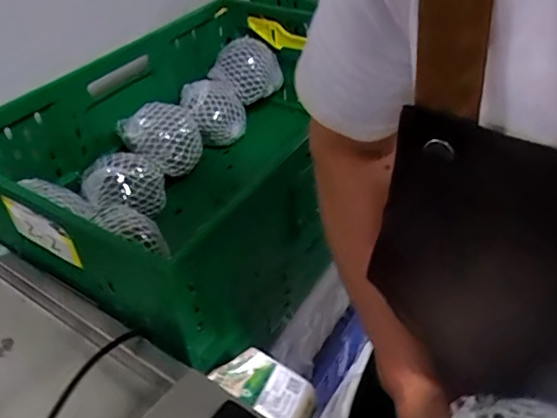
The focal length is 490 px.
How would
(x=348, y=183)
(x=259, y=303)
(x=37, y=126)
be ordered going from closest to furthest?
(x=348, y=183) → (x=259, y=303) → (x=37, y=126)

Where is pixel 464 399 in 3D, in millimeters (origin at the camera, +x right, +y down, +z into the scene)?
(116, 118, 305)

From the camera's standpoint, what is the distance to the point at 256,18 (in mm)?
923

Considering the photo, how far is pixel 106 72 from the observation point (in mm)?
771

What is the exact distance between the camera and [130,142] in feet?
2.636

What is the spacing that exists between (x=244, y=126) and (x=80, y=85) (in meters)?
0.298

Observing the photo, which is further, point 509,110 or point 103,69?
point 103,69

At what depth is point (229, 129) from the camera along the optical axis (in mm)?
889

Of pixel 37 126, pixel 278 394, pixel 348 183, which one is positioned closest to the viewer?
pixel 348 183

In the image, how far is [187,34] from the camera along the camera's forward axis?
901 mm

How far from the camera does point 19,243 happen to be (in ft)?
1.963

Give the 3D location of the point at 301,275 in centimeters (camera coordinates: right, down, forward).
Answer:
(3.3, 9.7, 71.3)

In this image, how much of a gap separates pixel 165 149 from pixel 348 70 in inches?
20.98

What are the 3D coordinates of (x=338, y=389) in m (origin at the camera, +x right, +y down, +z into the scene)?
(0.154, 0.464, 1.260)

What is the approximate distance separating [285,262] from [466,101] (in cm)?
44.6

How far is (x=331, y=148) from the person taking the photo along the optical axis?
0.386m

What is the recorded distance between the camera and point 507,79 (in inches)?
8.16

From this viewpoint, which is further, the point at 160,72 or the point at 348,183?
the point at 160,72

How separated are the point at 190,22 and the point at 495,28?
2.575 ft

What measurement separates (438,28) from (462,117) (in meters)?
0.041

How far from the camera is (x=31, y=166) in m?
0.735

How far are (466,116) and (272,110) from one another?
803 mm

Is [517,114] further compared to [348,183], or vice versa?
[348,183]
